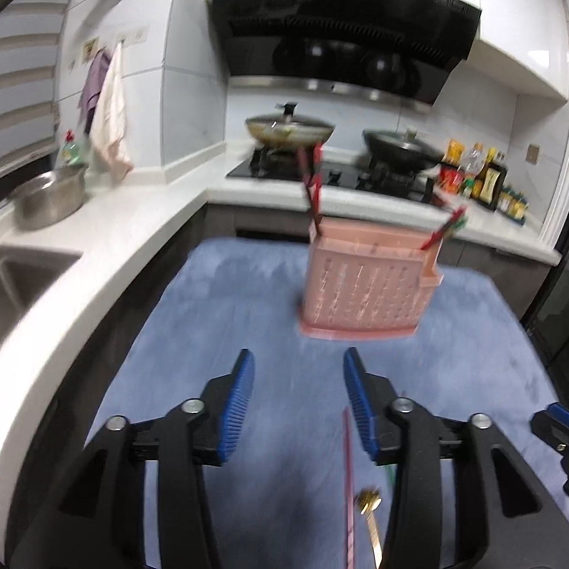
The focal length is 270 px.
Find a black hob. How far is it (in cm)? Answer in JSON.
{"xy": [273, 164], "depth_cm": 87.2}
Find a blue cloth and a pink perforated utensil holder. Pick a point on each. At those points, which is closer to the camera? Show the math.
Blue cloth: at (278, 498), depth ~ 19.8 cm
Pink perforated utensil holder: at (370, 277), depth ~ 31.2 cm
Depths: 19.8 < 31.2
Closer to the camera: blue cloth
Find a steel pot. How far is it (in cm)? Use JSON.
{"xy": [293, 131], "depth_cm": 74.7}
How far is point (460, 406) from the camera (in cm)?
28.8
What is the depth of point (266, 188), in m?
0.702
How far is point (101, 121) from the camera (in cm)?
49.3
